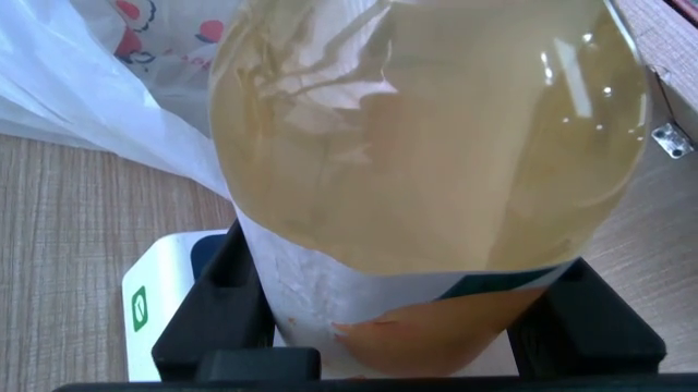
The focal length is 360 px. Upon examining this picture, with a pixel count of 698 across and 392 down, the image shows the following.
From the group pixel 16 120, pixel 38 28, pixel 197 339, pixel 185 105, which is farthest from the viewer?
pixel 185 105

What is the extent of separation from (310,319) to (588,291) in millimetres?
59

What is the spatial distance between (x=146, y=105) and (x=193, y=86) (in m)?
0.152

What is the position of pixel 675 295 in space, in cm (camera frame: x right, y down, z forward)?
(29.5, 9.2, 31.6)

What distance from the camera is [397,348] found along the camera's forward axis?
0.075 m

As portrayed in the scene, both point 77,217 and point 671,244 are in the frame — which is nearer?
point 77,217

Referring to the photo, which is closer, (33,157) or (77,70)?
(77,70)

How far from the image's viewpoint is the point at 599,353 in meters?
0.062

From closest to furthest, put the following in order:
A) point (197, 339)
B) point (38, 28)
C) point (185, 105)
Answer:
point (197, 339)
point (38, 28)
point (185, 105)

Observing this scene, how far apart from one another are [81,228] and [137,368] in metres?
0.085

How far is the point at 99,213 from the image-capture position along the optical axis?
201 mm

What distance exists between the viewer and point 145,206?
0.220 m

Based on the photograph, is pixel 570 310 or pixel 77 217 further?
pixel 77 217

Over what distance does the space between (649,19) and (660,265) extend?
228 millimetres

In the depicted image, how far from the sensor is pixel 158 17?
0.312 m

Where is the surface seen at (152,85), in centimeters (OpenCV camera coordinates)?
(-15.0, -8.3, 27.2)

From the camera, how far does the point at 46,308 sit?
0.163m

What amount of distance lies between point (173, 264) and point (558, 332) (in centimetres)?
14.6

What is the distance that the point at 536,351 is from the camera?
0.078 metres

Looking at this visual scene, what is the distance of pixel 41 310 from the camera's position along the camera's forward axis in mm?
161

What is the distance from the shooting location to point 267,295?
78 millimetres

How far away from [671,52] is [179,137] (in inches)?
11.19

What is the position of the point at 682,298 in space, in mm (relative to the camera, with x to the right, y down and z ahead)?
(297, 94, 313)
